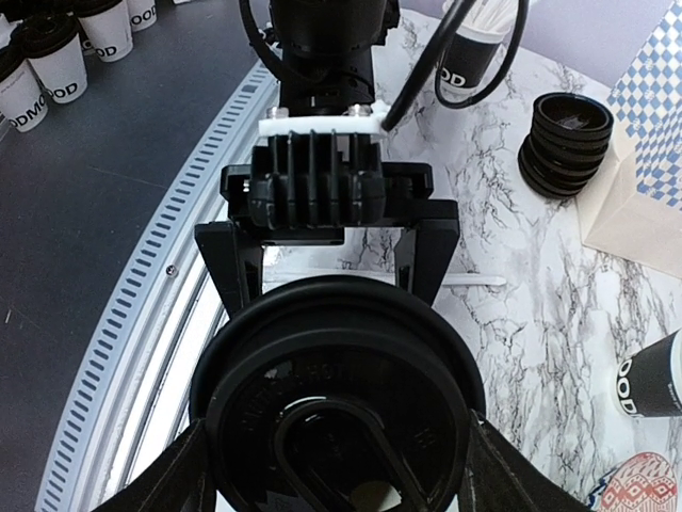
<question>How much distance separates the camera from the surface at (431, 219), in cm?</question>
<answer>15.9 centimetres.</answer>
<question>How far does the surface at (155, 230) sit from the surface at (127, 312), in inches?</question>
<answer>3.4 inches.</answer>
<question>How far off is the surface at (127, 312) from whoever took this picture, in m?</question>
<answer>0.300 metres.</answer>
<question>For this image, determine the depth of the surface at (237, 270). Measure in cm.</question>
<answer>16.3 centimetres.</answer>
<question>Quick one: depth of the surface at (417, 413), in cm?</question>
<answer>8.5 centimetres.</answer>
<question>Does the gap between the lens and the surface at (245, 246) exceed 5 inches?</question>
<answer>Yes.</answer>
